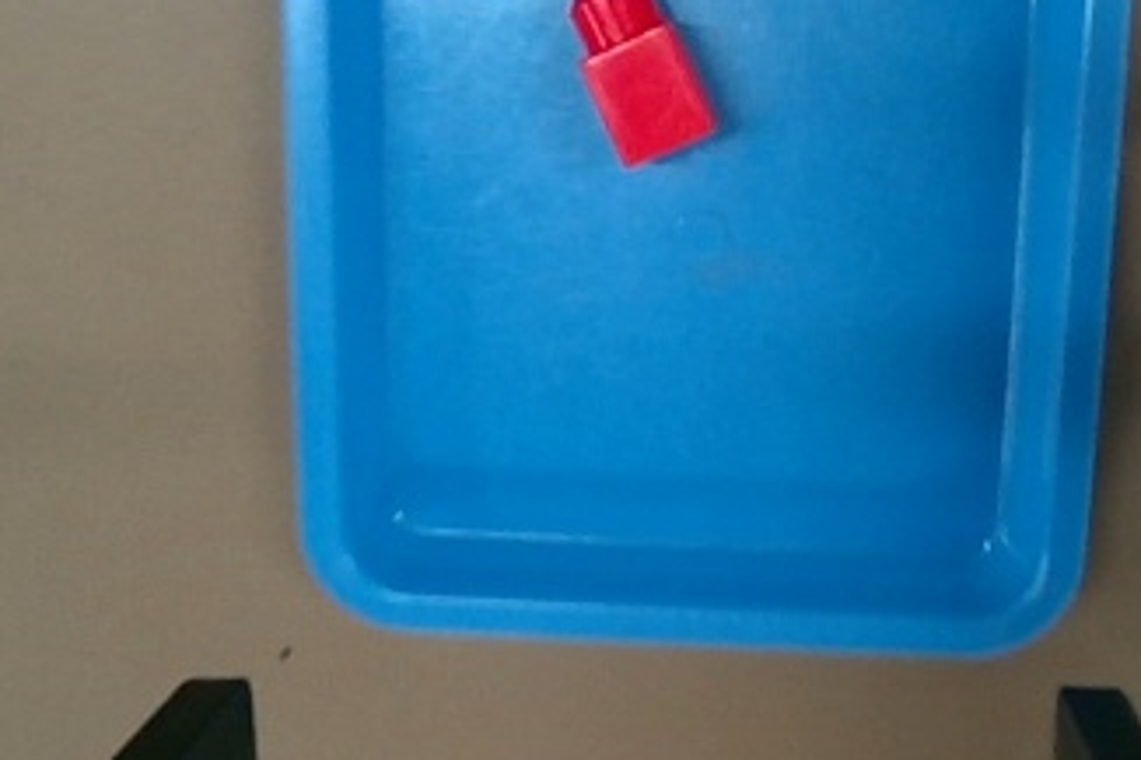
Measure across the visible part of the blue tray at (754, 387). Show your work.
True size ≈ 26.2 cm
Edge pixels: (289, 117), (1119, 135)
Size in the image = √((1119 − 289)² + (135 − 117)²) = 830 px
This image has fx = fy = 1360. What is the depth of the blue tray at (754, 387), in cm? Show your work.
Distance from the camera = focal length × true size / size in the image = 1360 × 26.2 / 830 = 42.9 cm
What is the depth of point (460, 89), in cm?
45.2
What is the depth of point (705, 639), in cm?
46.0
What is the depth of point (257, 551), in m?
0.486
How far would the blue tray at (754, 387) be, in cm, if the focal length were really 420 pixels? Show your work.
Distance from the camera = focal length × true size / size in the image = 420 × 26.2 / 830 = 13.3 cm
